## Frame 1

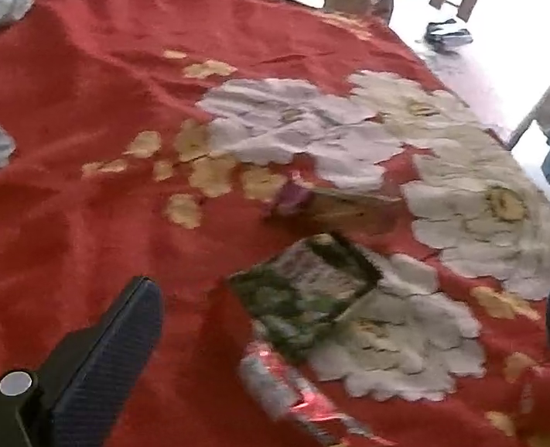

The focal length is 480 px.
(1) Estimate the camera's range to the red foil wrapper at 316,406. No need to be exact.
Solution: 186 mm
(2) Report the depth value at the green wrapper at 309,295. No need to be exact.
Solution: 231 mm
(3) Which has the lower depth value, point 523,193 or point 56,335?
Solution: point 56,335
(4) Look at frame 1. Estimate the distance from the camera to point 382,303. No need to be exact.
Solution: 249 mm
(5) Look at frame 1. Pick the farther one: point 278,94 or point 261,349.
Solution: point 278,94
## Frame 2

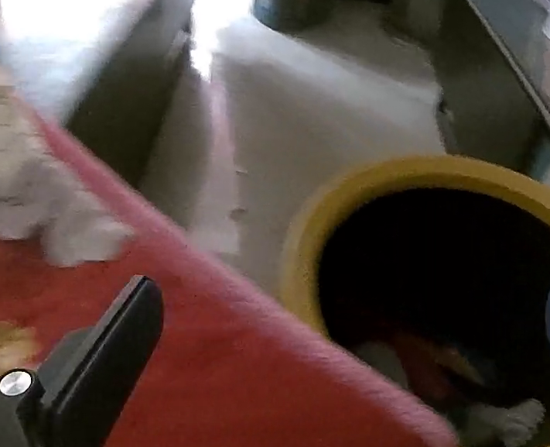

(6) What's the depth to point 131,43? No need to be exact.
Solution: 752 mm
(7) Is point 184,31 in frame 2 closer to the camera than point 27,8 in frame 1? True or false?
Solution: false
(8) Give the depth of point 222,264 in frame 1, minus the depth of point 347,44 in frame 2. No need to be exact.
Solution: -1370 mm
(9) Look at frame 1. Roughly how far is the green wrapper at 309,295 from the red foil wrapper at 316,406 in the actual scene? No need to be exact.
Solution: 61 mm
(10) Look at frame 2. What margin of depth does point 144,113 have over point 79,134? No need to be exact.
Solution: 404 mm
